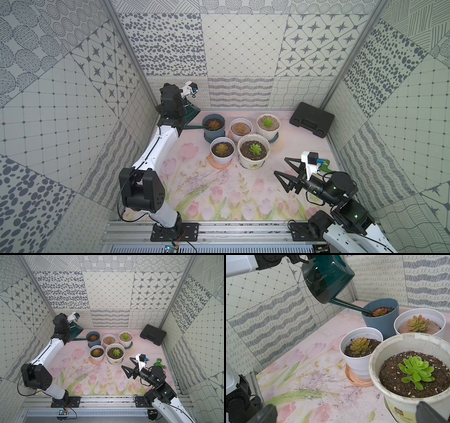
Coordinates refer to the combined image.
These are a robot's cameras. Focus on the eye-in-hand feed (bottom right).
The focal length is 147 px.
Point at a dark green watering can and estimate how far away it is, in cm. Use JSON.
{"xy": [326, 277], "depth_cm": 51.1}
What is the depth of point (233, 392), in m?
0.403
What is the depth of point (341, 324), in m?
0.808
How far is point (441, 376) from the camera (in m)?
0.282
